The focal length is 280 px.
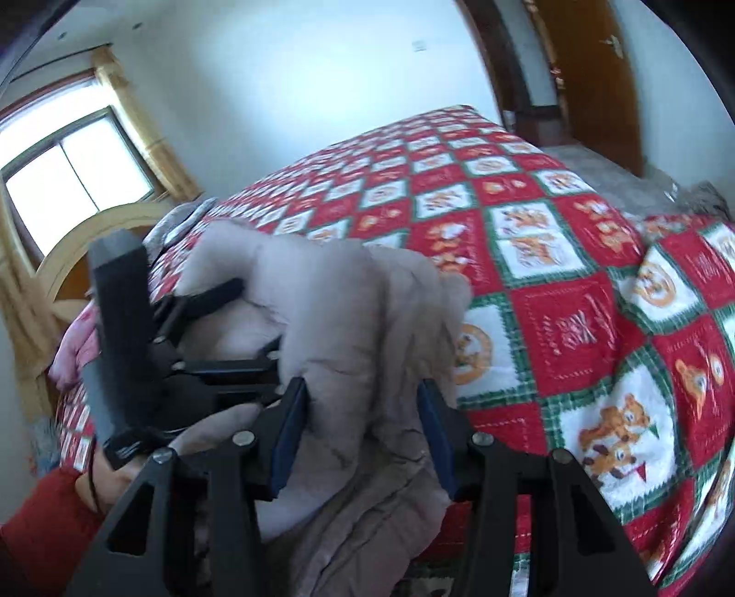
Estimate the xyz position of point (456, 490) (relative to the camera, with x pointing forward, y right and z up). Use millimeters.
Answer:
(63, 27, -49)

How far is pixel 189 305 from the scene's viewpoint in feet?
0.691

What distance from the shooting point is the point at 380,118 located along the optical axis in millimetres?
1777

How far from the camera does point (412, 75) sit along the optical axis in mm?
1493

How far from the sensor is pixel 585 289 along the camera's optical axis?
193 mm

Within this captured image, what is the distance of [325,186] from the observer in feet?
2.269

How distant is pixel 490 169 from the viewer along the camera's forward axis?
41.3cm

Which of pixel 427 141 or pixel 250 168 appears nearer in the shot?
pixel 427 141

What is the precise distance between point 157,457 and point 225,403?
90mm

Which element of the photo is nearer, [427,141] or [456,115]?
[427,141]

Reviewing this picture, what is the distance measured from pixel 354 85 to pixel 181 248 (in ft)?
5.540

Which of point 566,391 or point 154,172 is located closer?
point 566,391

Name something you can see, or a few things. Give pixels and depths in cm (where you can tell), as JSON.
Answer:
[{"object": "wooden headboard", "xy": [90, 235]}, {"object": "red sleeve", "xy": [37, 528]}, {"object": "quilt", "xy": [574, 322], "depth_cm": 18.1}, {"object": "jacket", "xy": [331, 299], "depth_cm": 15.1}, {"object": "window", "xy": [78, 170]}]

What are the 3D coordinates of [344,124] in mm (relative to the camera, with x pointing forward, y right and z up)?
(1836, -119, 1465)

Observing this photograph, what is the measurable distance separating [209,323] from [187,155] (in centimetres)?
271.9

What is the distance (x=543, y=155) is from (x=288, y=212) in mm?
589

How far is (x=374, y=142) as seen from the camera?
90.5 cm

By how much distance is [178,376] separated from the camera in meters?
0.146
